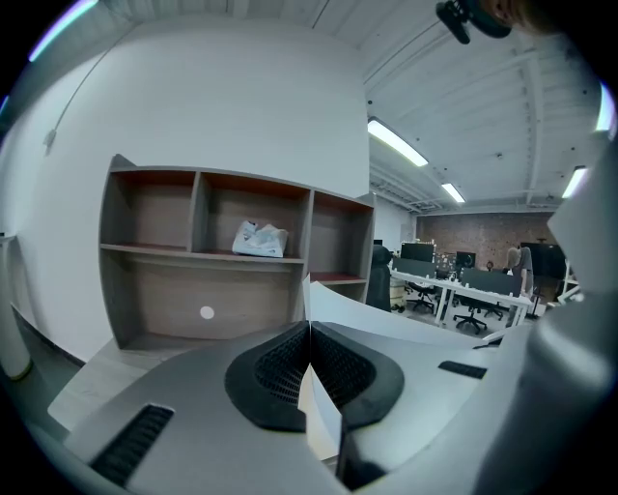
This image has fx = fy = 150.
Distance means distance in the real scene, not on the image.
Prompt: From the point at (243, 286), how far is the point at (234, 189)?
Response: approximately 33.1 cm

Prompt: Camera distance of the point at (345, 257)?
Response: approximately 62.3 cm

Prompt: Tell me the distance between the camera and the point at (234, 189).
Response: approximately 42.9 cm

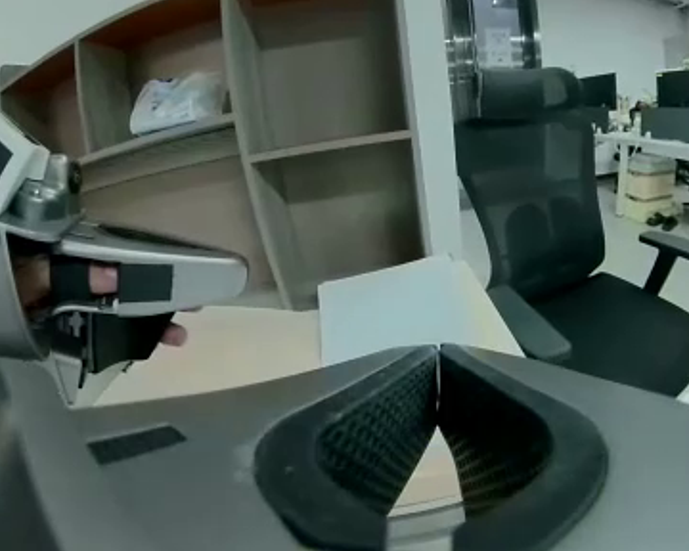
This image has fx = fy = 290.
Prompt: From the point at (200, 286), how far is the point at (311, 104)?
Response: approximately 44.7 cm

Prompt: Camera distance of the point at (311, 104)?
Response: approximately 48.1 cm

Prompt: Tell me the distance between the camera and the point at (640, 213).
Response: approximately 158.6 cm

